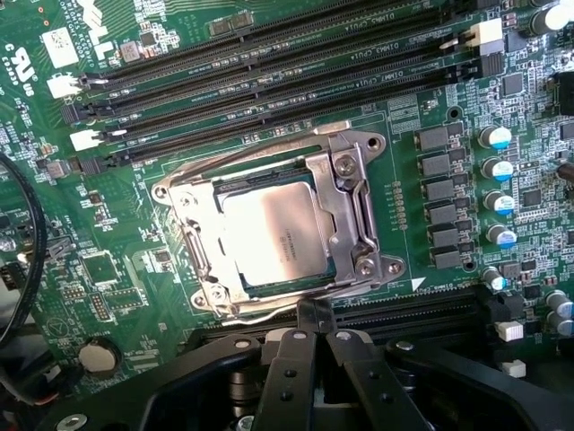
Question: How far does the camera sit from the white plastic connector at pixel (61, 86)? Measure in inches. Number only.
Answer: 5.1

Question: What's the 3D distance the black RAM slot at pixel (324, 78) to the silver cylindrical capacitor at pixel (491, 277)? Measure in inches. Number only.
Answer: 4.2

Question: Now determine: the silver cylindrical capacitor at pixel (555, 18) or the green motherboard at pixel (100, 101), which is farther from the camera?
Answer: green motherboard

